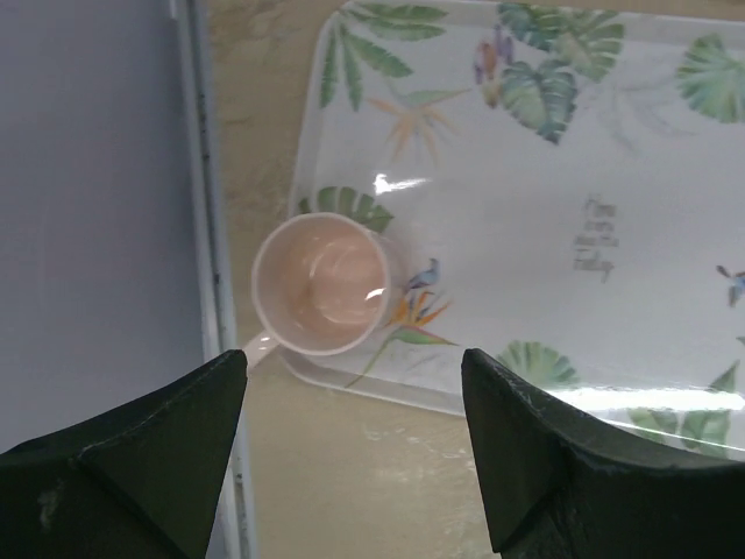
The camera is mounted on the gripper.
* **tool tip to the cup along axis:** 0.168 meters
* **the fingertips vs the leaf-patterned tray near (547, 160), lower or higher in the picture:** Lower
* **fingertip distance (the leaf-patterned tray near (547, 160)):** 0.262 meters
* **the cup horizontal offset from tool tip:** Left by 0.031 meters
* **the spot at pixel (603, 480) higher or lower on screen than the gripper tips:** Lower
